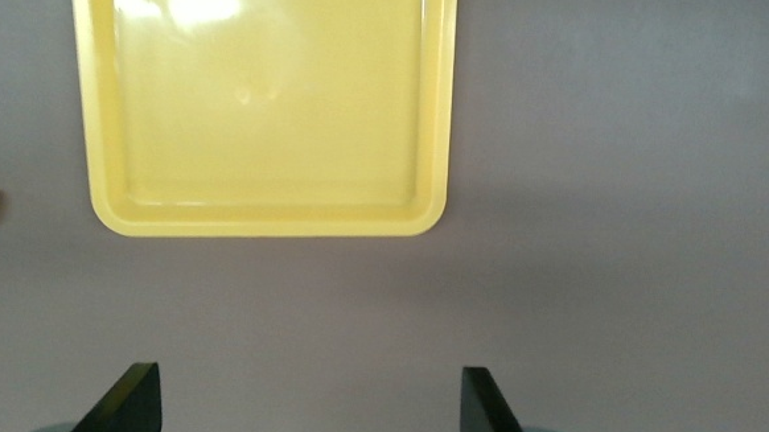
Is the yellow tray at (264, 75) left or right of the gripper, and by how much?
Answer: left: 6.7 cm
What forward advance puts the fingertips level with the yellow tray at (264, 75)?
Answer: 34.5 cm
in my own camera frame should I move up or down so I'm pointing straight at the yellow tray at (264, 75)
Answer: up
